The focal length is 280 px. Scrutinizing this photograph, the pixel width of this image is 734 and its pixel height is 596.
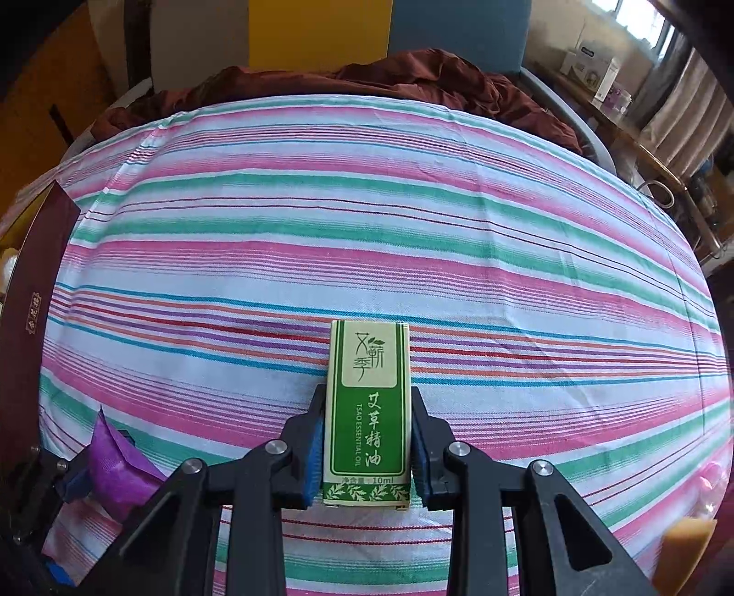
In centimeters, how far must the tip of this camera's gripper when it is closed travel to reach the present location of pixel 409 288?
6.0

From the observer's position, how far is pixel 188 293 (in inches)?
5.30

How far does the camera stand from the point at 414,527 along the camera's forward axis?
0.099 meters

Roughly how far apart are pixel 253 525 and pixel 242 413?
0.072m

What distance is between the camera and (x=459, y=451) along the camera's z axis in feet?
0.250

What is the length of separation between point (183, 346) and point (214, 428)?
0.045 meters

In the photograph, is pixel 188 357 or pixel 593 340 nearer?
pixel 188 357

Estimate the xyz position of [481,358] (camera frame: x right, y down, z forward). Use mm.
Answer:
(59, 19, 134)

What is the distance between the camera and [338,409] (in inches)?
3.68

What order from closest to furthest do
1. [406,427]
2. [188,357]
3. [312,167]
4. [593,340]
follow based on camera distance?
[406,427] → [188,357] → [593,340] → [312,167]

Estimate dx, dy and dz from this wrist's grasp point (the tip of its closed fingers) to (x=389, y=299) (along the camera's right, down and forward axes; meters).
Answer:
(0.011, -0.048, 0.014)

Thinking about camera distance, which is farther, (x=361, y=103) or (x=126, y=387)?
(x=361, y=103)

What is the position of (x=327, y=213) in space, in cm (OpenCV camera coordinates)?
(-2.3, -6.5, 16.1)

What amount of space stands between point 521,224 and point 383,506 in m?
0.195

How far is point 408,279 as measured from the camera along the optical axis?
14.8cm

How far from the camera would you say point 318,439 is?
0.288 ft

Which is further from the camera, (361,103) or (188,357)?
(361,103)

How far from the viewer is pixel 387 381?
0.098m

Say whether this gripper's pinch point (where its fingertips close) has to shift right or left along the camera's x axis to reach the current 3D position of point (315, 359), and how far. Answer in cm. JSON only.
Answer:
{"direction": "left", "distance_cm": 2.4}

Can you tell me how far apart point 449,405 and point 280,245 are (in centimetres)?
12.2

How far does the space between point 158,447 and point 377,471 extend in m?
0.108

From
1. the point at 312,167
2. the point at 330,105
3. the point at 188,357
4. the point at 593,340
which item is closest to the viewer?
the point at 188,357

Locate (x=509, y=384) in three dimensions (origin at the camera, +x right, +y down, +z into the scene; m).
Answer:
(0.074, 0.033, 0.129)

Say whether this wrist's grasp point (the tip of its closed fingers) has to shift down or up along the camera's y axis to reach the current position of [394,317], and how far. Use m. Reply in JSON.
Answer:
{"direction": "up", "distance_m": 0.038}

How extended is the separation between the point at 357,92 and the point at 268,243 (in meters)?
0.237

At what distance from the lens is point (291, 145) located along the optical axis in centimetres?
18.8

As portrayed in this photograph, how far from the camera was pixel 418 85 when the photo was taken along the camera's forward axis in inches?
11.57
